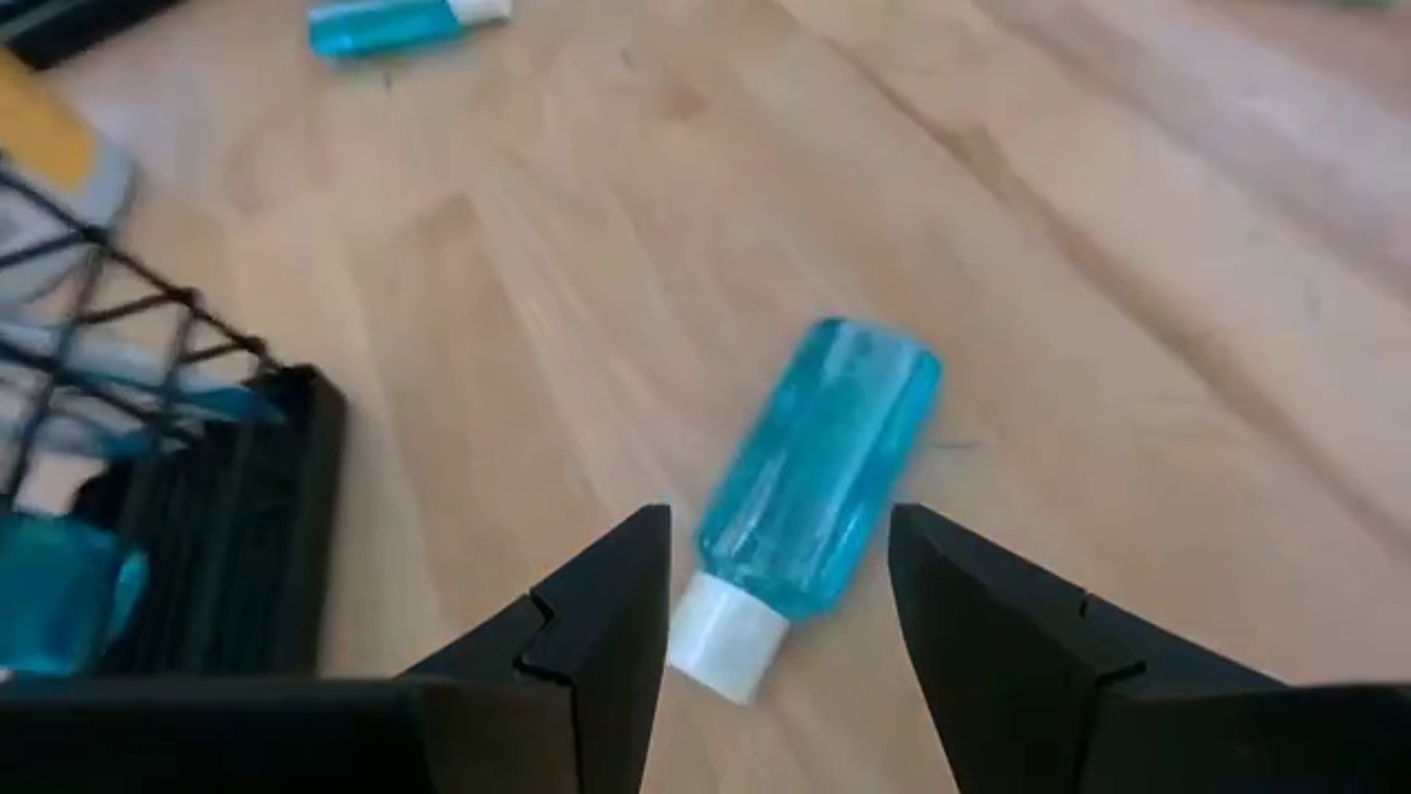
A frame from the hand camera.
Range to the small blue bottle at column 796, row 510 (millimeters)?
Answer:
152 mm, roughly.
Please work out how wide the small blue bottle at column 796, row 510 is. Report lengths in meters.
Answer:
Somewhere near 0.034 m.
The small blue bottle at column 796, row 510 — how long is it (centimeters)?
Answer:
It's about 8.8 cm long.
